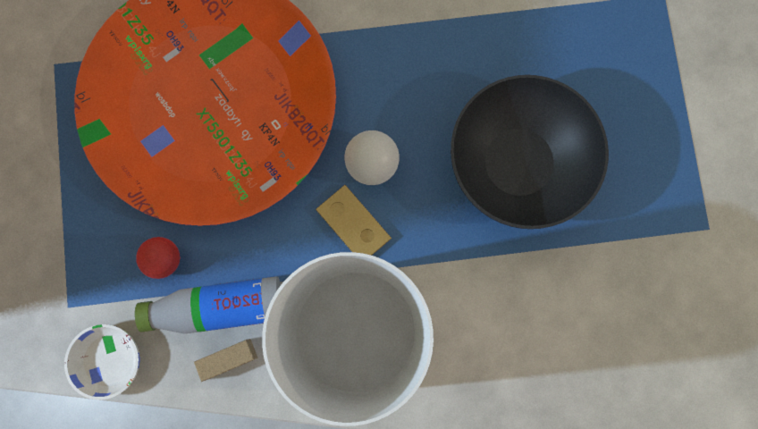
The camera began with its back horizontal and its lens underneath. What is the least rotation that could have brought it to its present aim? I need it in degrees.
8
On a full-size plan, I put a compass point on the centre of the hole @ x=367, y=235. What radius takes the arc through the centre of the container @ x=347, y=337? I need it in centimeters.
10.0
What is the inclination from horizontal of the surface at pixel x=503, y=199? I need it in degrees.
35
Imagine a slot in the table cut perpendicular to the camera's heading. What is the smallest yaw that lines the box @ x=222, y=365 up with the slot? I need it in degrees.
23
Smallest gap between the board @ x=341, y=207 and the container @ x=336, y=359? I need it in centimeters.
0.8
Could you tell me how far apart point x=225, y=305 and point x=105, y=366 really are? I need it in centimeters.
15.2
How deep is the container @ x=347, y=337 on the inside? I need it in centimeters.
20.6
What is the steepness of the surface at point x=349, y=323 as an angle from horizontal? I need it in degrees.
0
